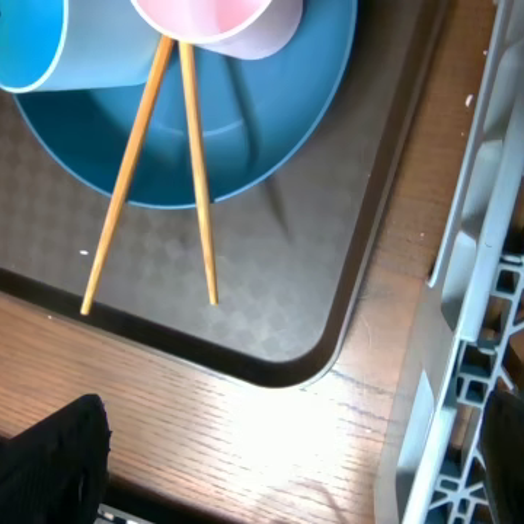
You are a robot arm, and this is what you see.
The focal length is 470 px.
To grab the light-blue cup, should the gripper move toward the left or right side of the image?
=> Left.
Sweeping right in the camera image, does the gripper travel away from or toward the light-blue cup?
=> Away from.
